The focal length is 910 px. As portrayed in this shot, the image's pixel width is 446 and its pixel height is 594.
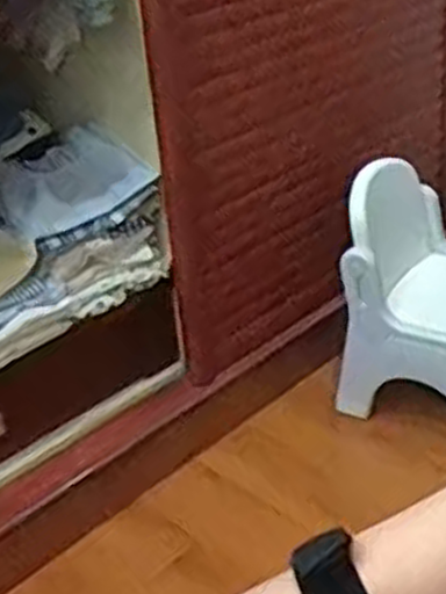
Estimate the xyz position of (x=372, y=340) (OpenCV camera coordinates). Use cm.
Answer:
(30.5, 8.8, 184.0)

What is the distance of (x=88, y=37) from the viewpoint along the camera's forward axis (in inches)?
64.71

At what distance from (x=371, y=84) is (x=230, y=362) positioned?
679mm

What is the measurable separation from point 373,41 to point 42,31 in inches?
28.85

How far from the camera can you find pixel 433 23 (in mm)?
2022

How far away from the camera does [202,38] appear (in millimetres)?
1622

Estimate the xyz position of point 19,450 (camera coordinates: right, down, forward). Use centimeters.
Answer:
(-36.2, 27.3, 167.7)

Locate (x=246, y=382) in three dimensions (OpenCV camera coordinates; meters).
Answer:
(0.053, 0.182, 1.972)

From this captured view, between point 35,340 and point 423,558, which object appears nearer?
point 423,558

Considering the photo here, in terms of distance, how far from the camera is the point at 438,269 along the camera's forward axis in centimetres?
198.3

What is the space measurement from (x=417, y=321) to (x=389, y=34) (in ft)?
2.086

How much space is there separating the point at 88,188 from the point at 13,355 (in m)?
0.351

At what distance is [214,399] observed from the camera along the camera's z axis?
6.260 feet

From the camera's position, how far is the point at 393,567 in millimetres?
327

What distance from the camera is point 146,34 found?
153.8 centimetres

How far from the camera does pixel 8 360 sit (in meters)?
1.575

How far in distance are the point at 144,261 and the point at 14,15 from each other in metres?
0.497

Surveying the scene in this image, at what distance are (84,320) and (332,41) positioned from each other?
76.7cm

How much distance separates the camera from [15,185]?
1.709 metres
